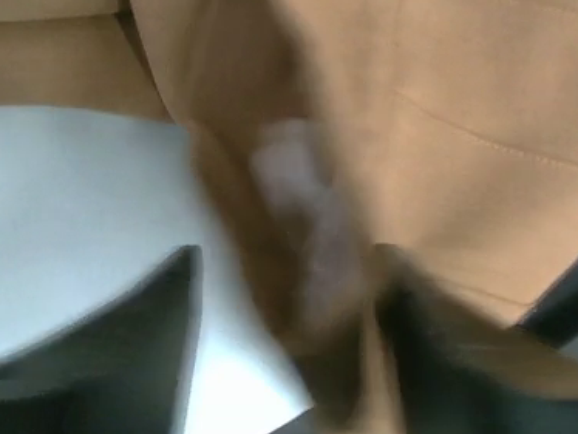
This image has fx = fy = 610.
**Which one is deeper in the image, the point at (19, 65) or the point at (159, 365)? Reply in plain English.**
The farther one is the point at (19, 65).

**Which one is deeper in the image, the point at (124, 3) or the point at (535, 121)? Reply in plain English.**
The farther one is the point at (535, 121).

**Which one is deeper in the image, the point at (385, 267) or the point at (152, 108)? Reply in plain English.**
The farther one is the point at (152, 108).

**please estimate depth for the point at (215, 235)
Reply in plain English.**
I'd estimate 20.5 centimetres.

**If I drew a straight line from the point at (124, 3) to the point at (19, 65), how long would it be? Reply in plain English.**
~3.2 centimetres

